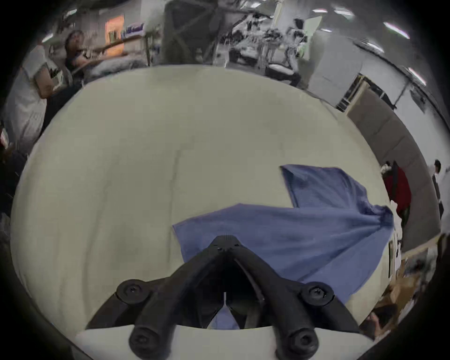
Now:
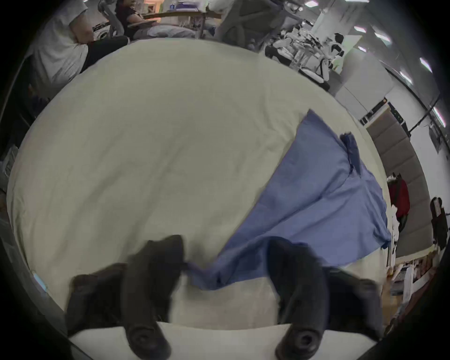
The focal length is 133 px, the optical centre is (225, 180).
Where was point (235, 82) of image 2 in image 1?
[143, 138]
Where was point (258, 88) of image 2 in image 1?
[172, 133]
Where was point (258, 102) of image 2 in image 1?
[162, 166]
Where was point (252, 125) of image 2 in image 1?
[143, 217]
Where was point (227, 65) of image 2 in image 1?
[147, 105]
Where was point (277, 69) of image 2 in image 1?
[222, 81]
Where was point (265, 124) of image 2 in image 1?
[162, 208]
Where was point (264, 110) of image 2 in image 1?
[166, 179]
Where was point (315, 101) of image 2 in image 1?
[271, 110]
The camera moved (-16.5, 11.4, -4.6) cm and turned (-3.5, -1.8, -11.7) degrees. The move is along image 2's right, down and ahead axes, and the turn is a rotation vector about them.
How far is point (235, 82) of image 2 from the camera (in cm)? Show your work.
In image 1: (143, 138)
Lens distortion: too large to triangulate
Depth: about 27.8 cm
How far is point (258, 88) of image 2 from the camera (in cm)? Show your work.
In image 1: (172, 133)
Lens distortion: too large to triangulate
Depth: about 29.2 cm
